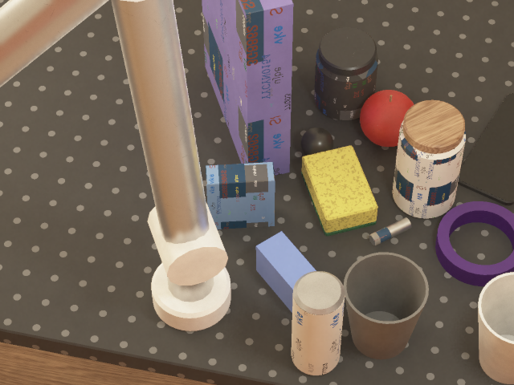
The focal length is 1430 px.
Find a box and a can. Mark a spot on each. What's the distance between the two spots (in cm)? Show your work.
Box: pixel (252, 74), depth: about 155.1 cm
Can: pixel (317, 322), depth: about 145.6 cm
Offset across the image: about 26.9 cm
Depth offset = 155.1 - 145.6 = 9.5 cm
Distance = sqrt(offset across the image^2 + depth offset^2) = sqrt(26.9^2 + 9.5^2) = 28.5 cm
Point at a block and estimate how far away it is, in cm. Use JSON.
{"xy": [281, 265], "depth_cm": 157.6}
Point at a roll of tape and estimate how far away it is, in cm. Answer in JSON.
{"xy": [471, 216], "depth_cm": 165.8}
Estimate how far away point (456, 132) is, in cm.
157.3
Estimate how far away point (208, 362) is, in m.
1.560
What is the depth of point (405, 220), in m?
1.655
